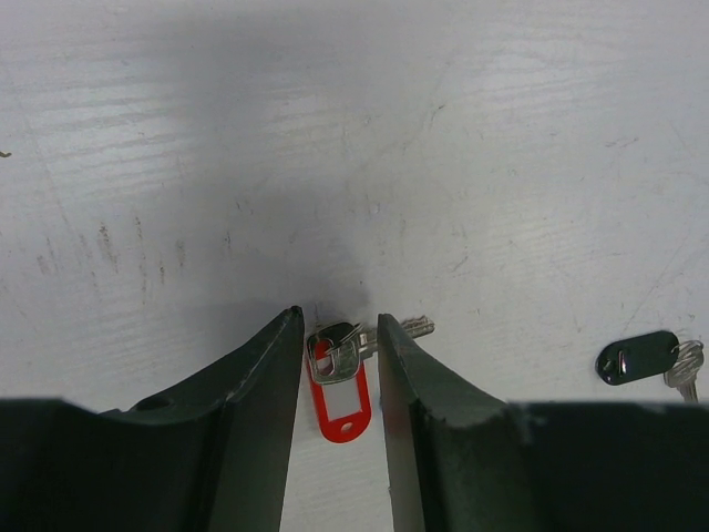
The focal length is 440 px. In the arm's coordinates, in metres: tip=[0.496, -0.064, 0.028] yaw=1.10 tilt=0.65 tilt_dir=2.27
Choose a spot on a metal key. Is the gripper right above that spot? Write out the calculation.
Metal key: at (680, 377)
Spot straight below the gripper: (330, 308)
Error right in the picture ≈ 0.192 m
Error up in the picture ≈ -0.062 m
Picture right, in the arm's axes = (cos(yaw), sin(yaw)) = (cos(1.10), sin(1.10)) = (0.454, 0.891)
Picture up, in the arm's axes = (-sin(yaw), cos(yaw)) = (-0.891, 0.454)
Move = error right × picture right + error up × picture up = 0.192 × (0.454, 0.891) + (-0.062) × (-0.891, 0.454) = (0.142, 0.143) m
Target = tip + move = (0.496, -0.064) + (0.142, 0.143) = (0.638, 0.079) m
Length of the move = √(0.142² + 0.143²) = 0.202 m
Lined up (within 0.02 m)? 0.202 ≥ 0.02, so no
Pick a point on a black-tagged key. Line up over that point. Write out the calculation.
Black-tagged key: at (640, 357)
Spot straight below the gripper: (330, 308)
Error right in the picture ≈ 0.155 m
Error up in the picture ≈ -0.042 m
Picture right, in the arm's axes = (cos(yaw), sin(yaw)) = (cos(1.10), sin(1.10)) = (0.454, 0.891)
Picture up, in the arm's axes = (-sin(yaw), cos(yaw)) = (-0.891, 0.454)
Move = error right × picture right + error up × picture up = 0.155 × (0.454, 0.891) + (-0.042) × (-0.891, 0.454) = (0.108, 0.119) m
Target = tip + move = (0.496, -0.064) + (0.108, 0.119) = (0.604, 0.055) m
Length of the move = √(0.108² + 0.119²) = 0.161 m
Lined up before the move (within 0.02 m)? 0.161 ≥ 0.02, so no
